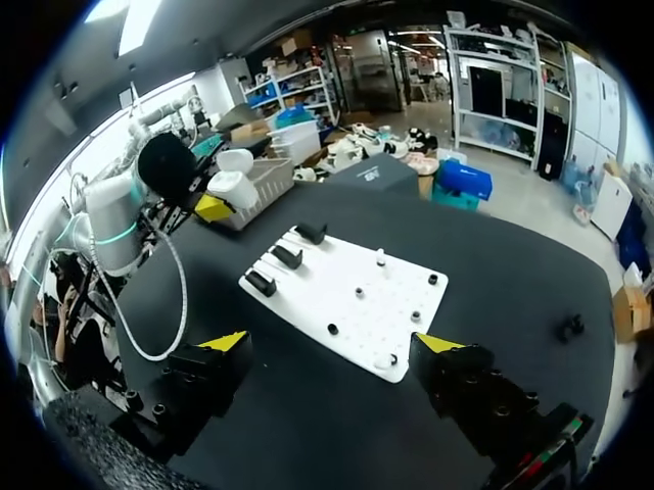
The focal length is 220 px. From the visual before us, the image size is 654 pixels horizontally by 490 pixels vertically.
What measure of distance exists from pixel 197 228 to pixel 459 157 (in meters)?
1.70

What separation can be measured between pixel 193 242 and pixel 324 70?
3.46 metres

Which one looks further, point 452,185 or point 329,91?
point 329,91

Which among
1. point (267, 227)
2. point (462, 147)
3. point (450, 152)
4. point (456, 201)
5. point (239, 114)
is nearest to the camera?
point (267, 227)

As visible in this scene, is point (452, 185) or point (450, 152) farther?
point (450, 152)

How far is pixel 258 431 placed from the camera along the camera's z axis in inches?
7.20

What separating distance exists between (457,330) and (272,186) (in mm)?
511

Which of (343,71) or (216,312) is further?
(343,71)

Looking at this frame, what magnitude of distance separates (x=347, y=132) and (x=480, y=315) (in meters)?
2.88

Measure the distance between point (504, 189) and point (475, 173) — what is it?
988 mm

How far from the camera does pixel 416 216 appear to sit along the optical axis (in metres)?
0.38

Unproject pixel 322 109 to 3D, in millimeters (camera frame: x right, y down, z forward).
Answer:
(-159, -2554, 3123)

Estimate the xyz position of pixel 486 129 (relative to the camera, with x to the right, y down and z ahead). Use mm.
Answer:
(2056, -1688, 1923)

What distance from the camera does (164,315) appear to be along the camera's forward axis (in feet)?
1.13

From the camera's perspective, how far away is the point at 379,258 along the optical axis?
0.985ft

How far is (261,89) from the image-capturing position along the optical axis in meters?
3.42

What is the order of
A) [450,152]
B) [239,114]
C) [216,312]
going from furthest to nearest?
[239,114] > [450,152] > [216,312]

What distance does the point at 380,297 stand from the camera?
0.886 ft

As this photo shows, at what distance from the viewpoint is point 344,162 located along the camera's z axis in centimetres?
95.3

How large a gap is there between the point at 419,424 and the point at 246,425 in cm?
20.0

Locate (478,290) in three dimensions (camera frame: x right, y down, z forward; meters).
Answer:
(0.202, 0.047, 0.244)

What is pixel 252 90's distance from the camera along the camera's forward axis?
135.59 inches

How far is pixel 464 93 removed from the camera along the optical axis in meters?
1.76
